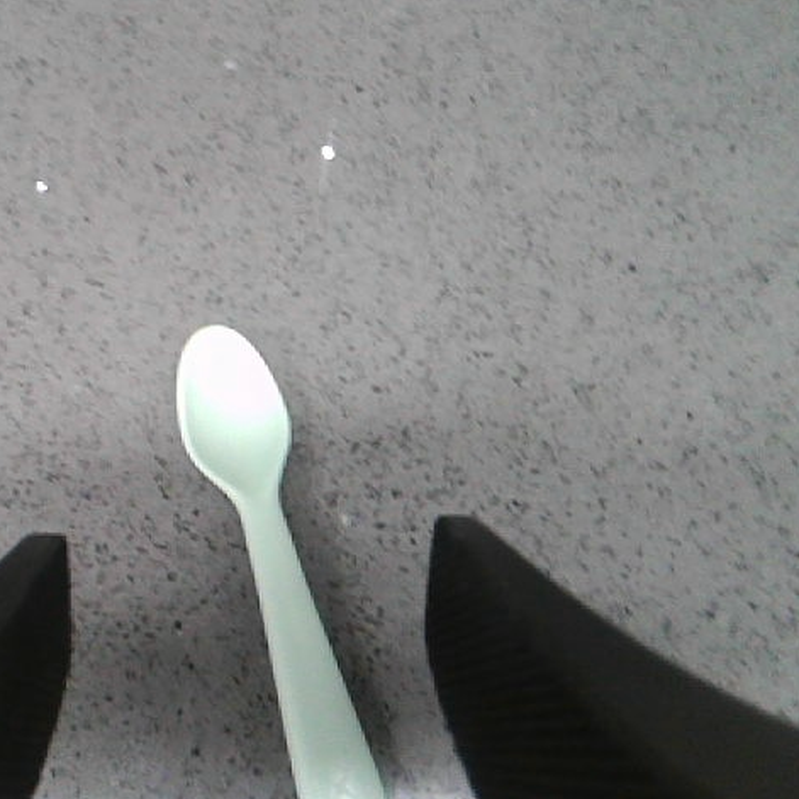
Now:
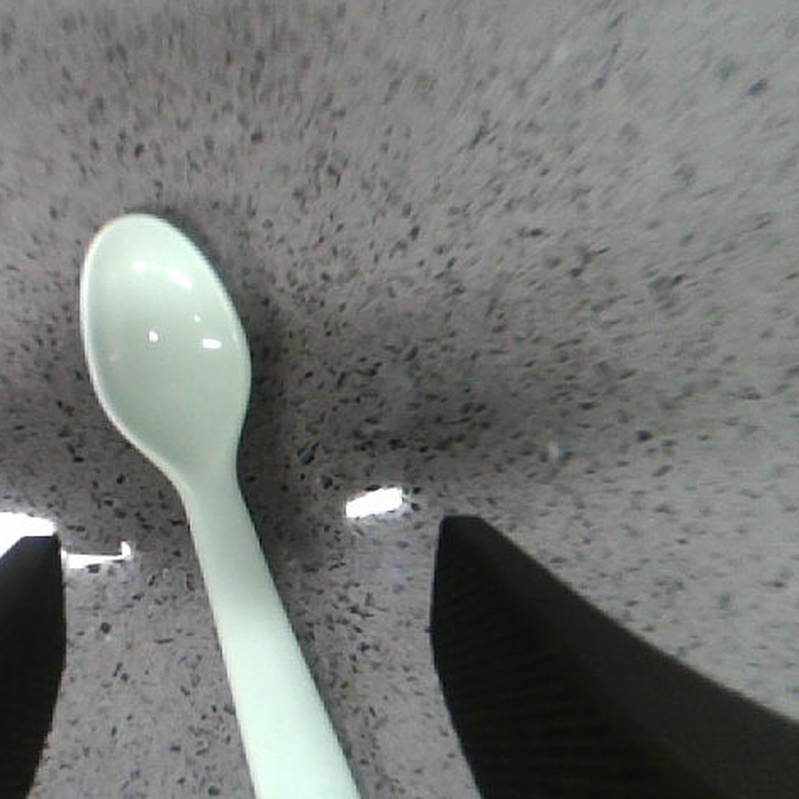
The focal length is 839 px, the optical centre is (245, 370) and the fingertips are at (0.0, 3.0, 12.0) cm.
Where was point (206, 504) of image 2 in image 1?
[257, 519]
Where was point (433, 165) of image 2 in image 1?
[412, 312]
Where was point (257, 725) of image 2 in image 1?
[289, 692]
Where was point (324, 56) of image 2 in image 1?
[339, 249]
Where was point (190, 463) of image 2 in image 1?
[247, 489]
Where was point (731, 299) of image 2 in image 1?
[634, 400]
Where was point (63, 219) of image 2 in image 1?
[168, 340]
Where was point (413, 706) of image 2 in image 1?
[420, 705]
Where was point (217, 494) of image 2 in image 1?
[266, 512]
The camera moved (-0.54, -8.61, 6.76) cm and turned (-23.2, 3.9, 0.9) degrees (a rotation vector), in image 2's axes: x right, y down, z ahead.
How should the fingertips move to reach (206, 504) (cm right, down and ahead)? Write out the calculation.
Same point in image 1: (257, 519)
Lens distortion: small
Corrected for the turn = (257, 519) rotated by (23.2, -3.9, -0.9) degrees = (199, 174)
Shift in y = 174 − 504 = -330 px
Pixels from centre = 174 − 370 = -196 px
Depth = (focal length × move down − pixels from centre × move ahead) ÷ shift = (839 × (-8.61) − (-196) × 6.76) ÷ (-330) = (-7223.79 − (-1324.96)) ÷ (-330) = -5898.83 ÷ (-330) = 17.9 cm
Right of the camera = (x − centre x) × depth ÷ focal length = (206 − 245) × 17.9 ÷ 839 = -0.8 cm
Down from the camera = (y − centre y) × depth ÷ focal length = (504 − 370) × 17.9 ÷ 839 = 2.9 cm
Offset = (right, down, depth) − fingertips = (-0.8, 2.9, 17.9) − (0.0, 3.0, 12.0) = (-0.8, -0.1, 5.9) cm
Would the fingertips close on that exact spot? no
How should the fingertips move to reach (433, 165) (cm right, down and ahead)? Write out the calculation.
Same point in image 1: (412, 312)
Lens distortion: small
Corrected for the turn = (412, 312) rotated by (23.2, -3.9, -0.9) degrees = (365, -60)
Shift in y = -60 − 165 = -225 px
Pixels from centre = -60 − 370 = -430 px
Depth = (focal length × move down − pixels from centre × move ahead) ÷ shift = (839 × (-8.61) − (-430) × 6.76) ÷ (-225) = (-7223.79 − (-2906.8)) ÷ (-225) = -4316.99 ÷ (-225) = 19.2 cm
Right of the camera = (x − centre x) × depth ÷ focal length = (433 − 245) × 19.2 ÷ 839 = 4.3 cm
Down from the camera = (y − centre y) × depth ÷ focal length = (165 − 370) × 19.2 ÷ 839 = -4.7 cm
Offset = (right, down, depth) − fingertips = (4.3, -4.7, 19.2) − (0.0, 3.0, 12.0) = (4.3, -7.7, 7.2) cm
Would the fingertips close on that exact spot? no
